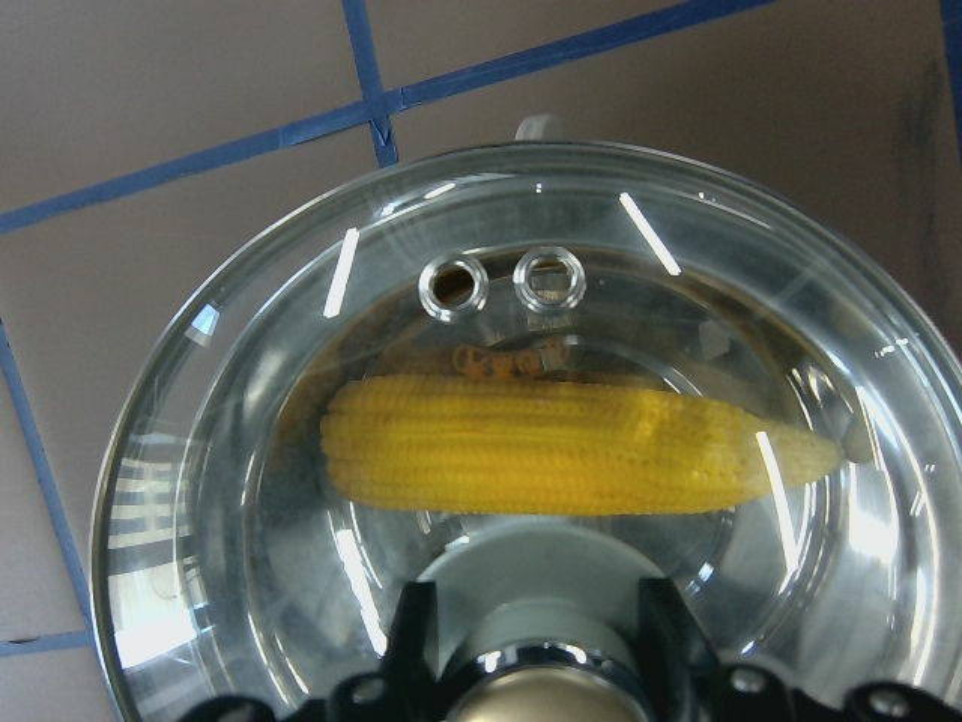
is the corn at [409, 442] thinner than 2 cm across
no
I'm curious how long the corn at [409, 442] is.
17.3 cm
